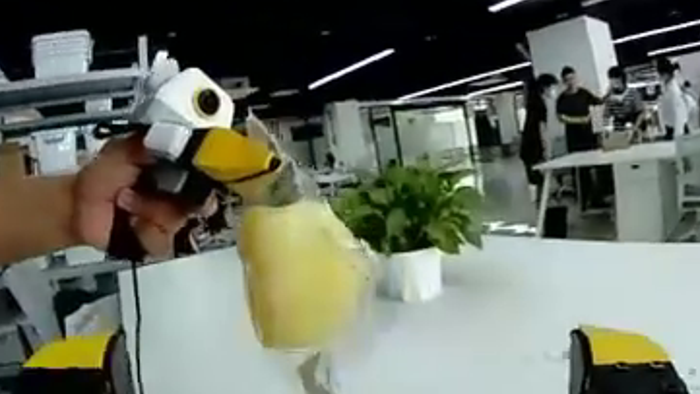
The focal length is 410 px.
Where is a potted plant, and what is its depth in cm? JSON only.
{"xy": [415, 212], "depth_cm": 86.7}
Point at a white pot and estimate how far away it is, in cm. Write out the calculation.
Location: (412, 280)
Endpoints: (382, 275), (441, 275)
Size in the image = 441 - 382 = 59 px
Real size ≈ 13.7 cm
Distance from the camera = focal length * real size / size in the image = 410 * 13.7 / 59 = 95.2 cm
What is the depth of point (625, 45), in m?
5.500
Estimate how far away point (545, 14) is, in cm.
503.5
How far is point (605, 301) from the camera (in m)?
0.648
